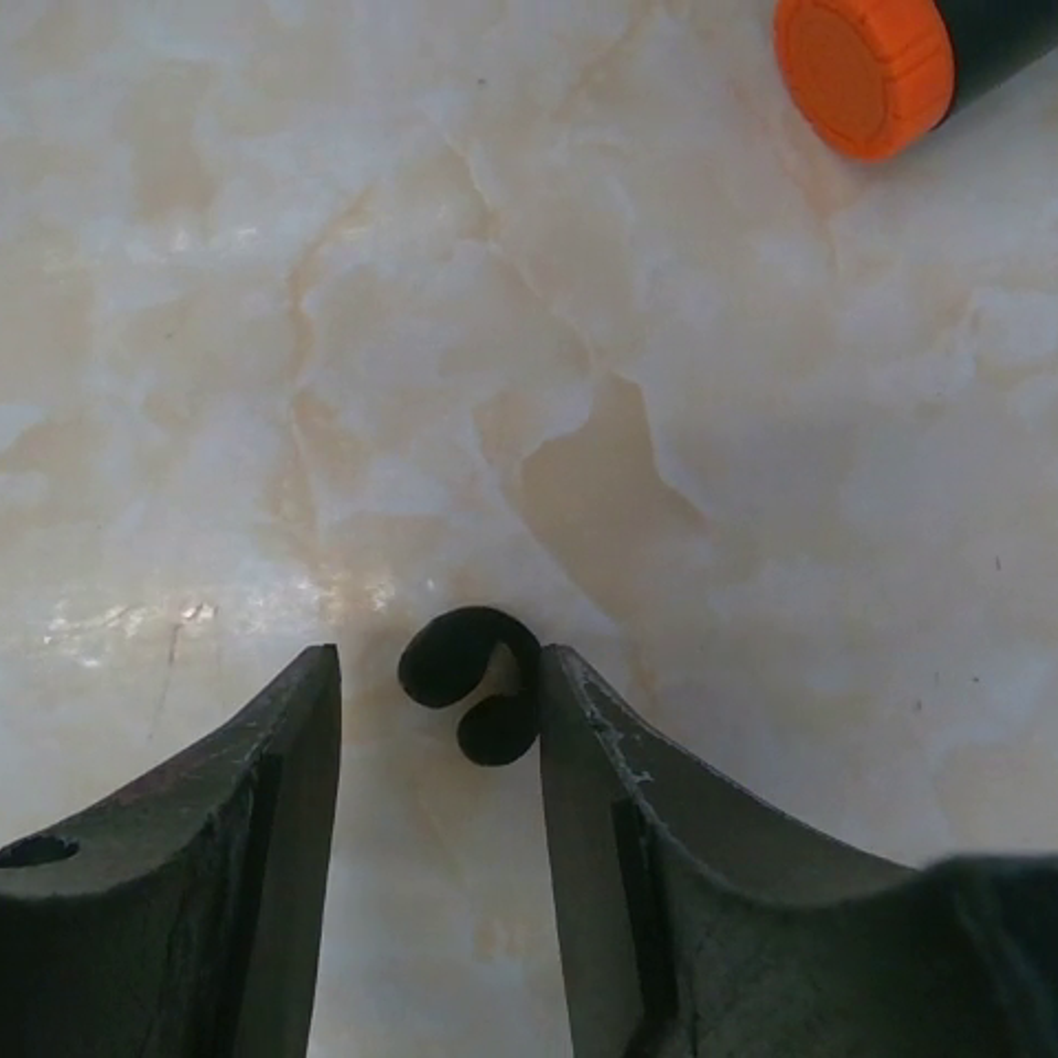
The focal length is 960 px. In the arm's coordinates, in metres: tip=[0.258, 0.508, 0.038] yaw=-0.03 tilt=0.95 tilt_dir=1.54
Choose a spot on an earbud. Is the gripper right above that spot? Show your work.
Earbud: at (448, 651)
Spot straight below the gripper: (441, 662)
Offset right in the picture ≈ 0.001 m
Offset up in the picture ≈ 0.002 m
Picture right, in the arm's axes = (cos(yaw), sin(yaw)) = (cos(-0.03), sin(-0.03)) = (1.000, -0.030)
Picture up, in the arm's axes = (-sin(yaw), cos(yaw)) = (0.030, 1.000)
Move = offset right × picture right + offset up × picture up = 0.001 × (1.000, -0.030) + 0.002 × (0.030, 1.000) = (0.001, 0.002) m
New position = tip + move = (0.258, 0.508) + (0.001, 0.002) = (0.259, 0.510) m
Length of the move = √(0.001² + 0.002²) = 0.002 m
Lined up (within 0.02 m)? 0.002 < 0.02, so yes
